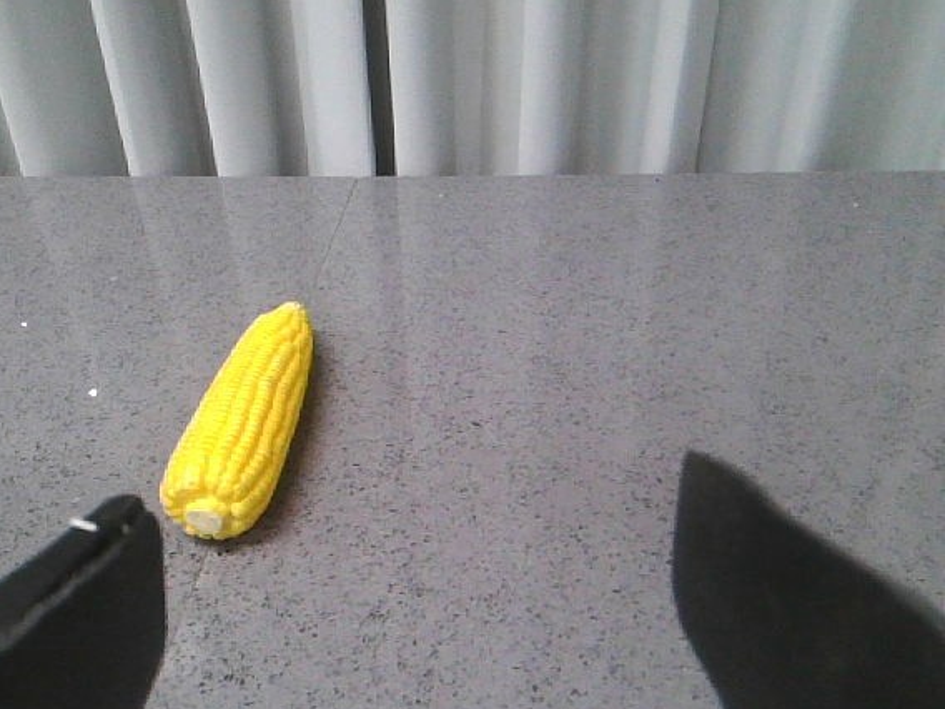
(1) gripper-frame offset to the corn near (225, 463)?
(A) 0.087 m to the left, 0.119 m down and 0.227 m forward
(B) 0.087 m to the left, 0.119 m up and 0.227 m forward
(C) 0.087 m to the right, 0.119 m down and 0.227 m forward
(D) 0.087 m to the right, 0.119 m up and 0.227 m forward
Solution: (A) 0.087 m to the left, 0.119 m down and 0.227 m forward
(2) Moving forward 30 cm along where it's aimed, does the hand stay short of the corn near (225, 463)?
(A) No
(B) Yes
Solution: (A) No
